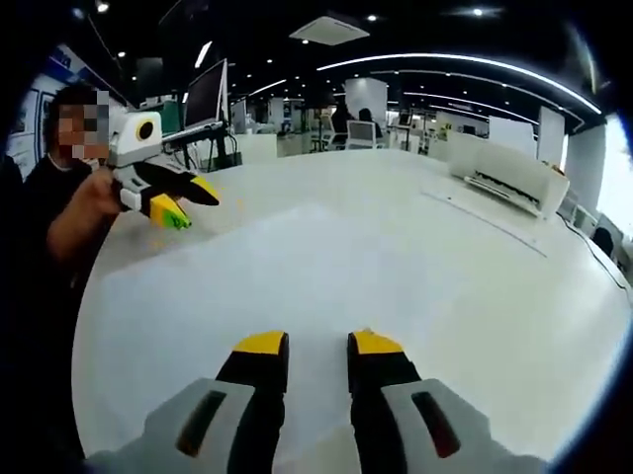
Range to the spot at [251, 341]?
Somewhere near 0.093 m.

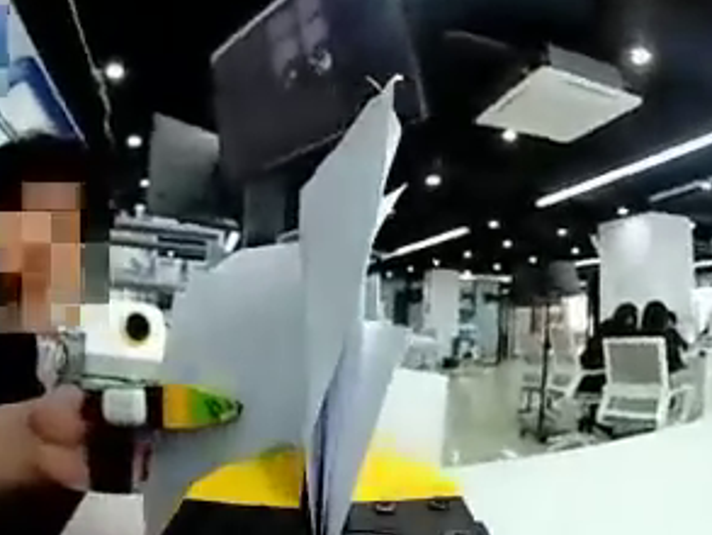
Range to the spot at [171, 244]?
Somewhere near 4.947 m.

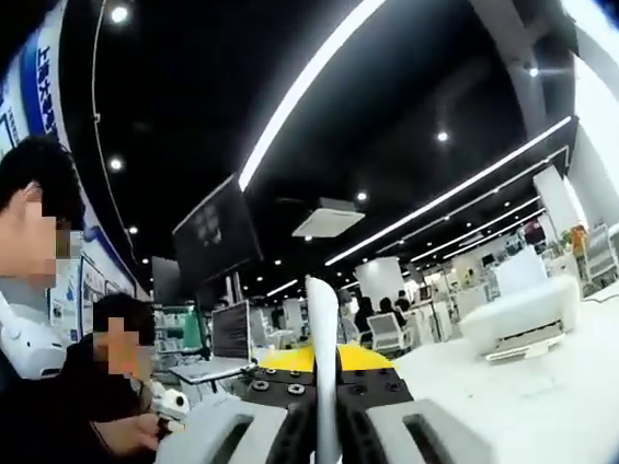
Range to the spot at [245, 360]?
Somewhere near 0.719 m.

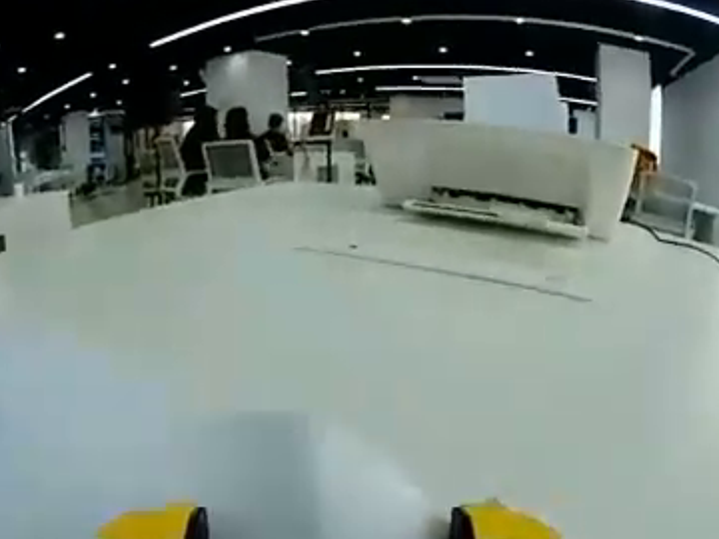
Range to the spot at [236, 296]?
Somewhere near 0.303 m.

